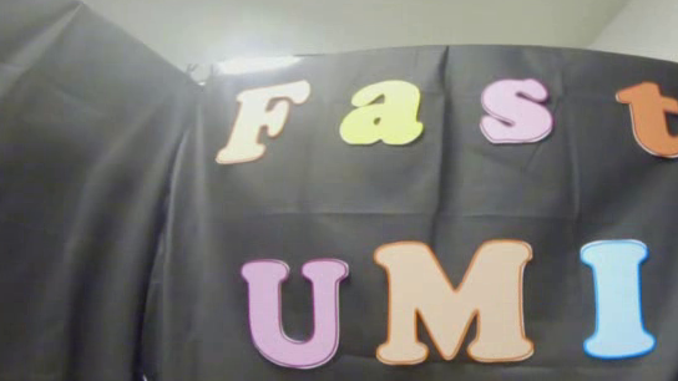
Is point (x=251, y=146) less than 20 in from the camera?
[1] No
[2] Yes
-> [1] No
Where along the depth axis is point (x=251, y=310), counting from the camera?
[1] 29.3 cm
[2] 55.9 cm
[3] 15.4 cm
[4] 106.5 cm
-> [4] 106.5 cm
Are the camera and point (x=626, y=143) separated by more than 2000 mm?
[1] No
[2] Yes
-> [1] No
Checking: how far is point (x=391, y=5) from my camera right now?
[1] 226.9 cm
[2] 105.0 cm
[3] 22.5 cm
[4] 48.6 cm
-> [1] 226.9 cm
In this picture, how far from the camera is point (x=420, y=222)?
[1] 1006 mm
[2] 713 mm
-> [1] 1006 mm
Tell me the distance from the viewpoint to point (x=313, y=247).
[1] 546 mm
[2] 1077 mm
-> [2] 1077 mm
